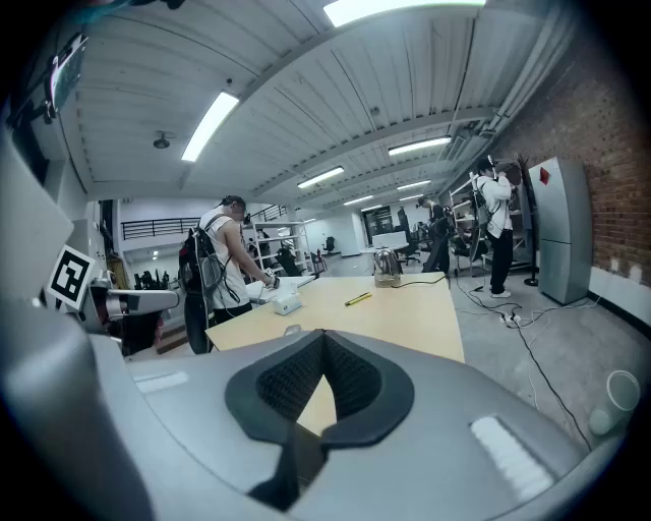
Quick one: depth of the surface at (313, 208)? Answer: 5.19 m
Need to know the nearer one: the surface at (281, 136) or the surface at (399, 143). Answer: the surface at (281, 136)
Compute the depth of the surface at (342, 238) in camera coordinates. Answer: 5.34 m
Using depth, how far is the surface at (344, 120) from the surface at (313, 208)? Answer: 3.38 m
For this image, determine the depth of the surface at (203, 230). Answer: 0.89 m
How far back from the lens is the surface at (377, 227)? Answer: 5.28 m
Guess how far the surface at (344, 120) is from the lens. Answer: 1.93 m
